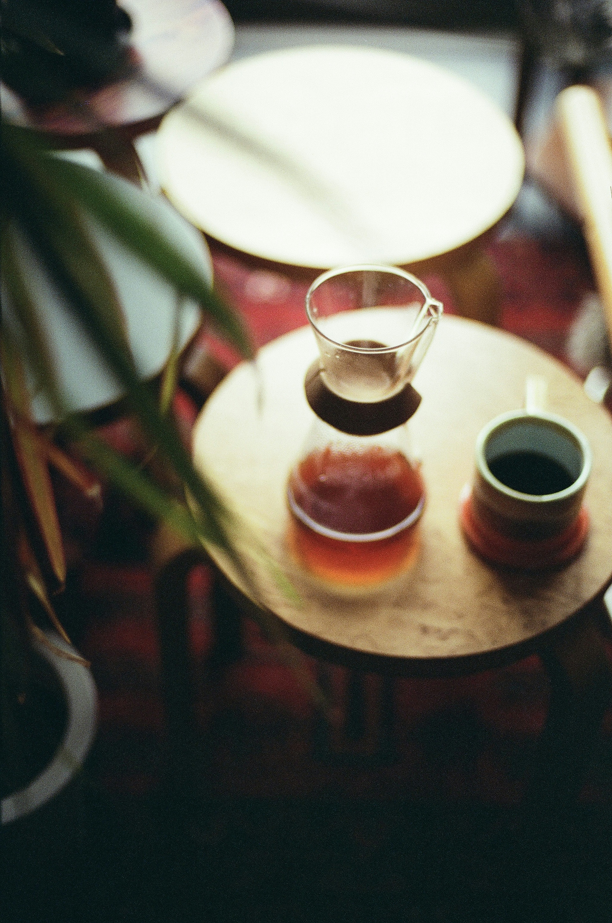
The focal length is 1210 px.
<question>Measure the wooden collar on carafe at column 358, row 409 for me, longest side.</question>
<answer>69mm.</answer>
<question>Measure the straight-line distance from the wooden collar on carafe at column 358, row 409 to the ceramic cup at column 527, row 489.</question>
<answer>132mm.</answer>
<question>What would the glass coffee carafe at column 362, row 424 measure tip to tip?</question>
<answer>217mm.</answer>
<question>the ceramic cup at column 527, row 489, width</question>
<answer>78mm.</answer>
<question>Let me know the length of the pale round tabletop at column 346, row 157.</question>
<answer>351mm.</answer>
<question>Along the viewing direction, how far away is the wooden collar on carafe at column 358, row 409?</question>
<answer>779mm.</answer>
